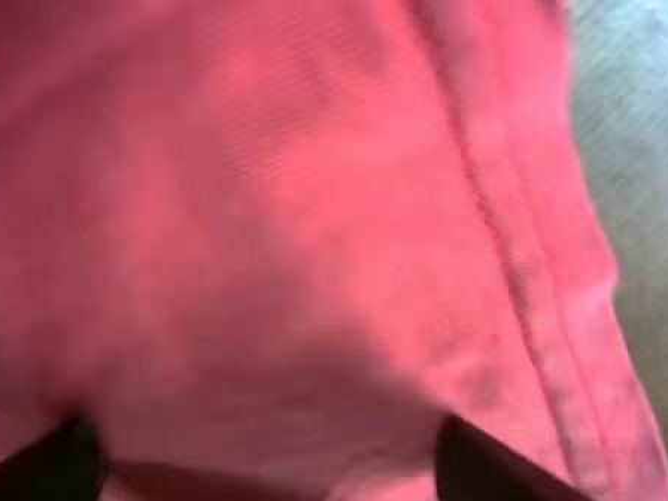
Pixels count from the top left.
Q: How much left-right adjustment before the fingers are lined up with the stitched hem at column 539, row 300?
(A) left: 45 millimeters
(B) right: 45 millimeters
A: B
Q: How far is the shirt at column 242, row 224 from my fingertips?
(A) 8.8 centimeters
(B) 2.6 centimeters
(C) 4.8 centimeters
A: C
